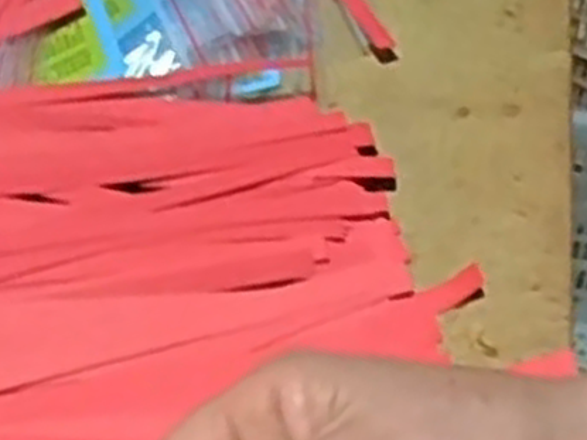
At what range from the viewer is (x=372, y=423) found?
0.284 meters

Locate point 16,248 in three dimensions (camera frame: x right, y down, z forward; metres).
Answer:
(-0.109, 0.011, 0.444)

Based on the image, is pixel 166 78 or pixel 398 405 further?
pixel 166 78

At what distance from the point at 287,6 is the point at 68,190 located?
143mm

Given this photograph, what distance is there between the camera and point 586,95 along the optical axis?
1.401 metres

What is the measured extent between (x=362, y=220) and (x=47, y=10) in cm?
18.2

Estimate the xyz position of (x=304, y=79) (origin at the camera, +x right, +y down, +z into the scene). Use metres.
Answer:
(0.005, -0.064, 0.516)

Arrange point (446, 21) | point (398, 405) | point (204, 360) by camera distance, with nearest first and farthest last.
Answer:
point (398, 405) < point (204, 360) < point (446, 21)

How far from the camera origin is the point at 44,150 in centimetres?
47.1

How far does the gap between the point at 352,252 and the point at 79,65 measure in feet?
0.513

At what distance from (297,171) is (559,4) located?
170mm

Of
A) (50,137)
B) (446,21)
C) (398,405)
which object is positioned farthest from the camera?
(446,21)

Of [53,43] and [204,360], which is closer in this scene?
[204,360]

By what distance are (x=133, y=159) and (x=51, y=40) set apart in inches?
3.35

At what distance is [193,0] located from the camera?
508mm

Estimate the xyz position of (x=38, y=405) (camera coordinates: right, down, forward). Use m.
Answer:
(-0.094, 0.069, 0.416)

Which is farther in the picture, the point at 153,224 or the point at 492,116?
the point at 492,116

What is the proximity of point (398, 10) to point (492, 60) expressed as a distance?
55 mm

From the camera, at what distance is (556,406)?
292 millimetres

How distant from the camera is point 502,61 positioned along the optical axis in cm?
51.7

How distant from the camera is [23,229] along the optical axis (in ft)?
1.472

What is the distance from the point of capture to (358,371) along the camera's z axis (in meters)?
0.303

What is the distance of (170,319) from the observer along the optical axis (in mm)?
431
